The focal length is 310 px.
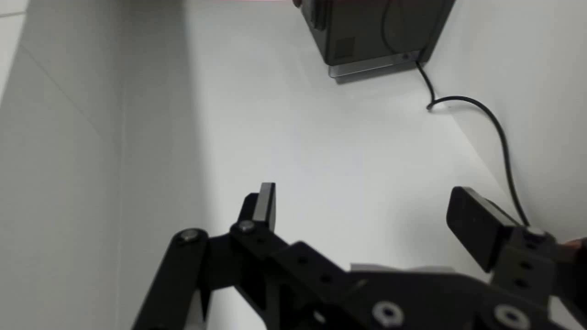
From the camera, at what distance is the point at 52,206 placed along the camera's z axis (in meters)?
0.367

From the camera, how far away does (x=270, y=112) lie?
623 millimetres

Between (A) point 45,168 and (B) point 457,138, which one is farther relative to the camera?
(B) point 457,138

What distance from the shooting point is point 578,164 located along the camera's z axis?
41.6 centimetres

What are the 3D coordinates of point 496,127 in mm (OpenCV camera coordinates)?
(342, -62, 518)

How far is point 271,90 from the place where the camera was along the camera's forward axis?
2.130 feet

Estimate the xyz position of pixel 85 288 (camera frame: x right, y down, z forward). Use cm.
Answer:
(-26.1, 15.9, 40.3)

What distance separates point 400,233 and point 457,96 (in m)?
0.270

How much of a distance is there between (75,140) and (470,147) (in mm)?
652

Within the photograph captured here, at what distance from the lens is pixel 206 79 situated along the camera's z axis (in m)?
0.668

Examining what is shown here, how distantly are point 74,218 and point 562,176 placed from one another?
662 millimetres

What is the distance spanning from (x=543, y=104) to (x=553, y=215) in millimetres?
161

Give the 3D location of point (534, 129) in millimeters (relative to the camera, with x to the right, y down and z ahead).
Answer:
(364, -53, 465)

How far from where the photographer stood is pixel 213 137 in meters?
0.598

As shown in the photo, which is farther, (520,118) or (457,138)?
(457,138)

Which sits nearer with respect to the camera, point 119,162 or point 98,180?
point 98,180

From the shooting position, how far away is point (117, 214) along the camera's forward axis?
0.538 metres

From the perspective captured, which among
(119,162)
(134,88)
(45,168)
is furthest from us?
(134,88)

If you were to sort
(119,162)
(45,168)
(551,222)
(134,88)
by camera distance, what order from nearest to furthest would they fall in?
(45,168), (551,222), (119,162), (134,88)

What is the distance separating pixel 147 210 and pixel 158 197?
2.8 centimetres

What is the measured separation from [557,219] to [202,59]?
702 millimetres

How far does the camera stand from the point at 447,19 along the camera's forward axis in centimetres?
58.4

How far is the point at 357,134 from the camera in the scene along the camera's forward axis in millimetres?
594
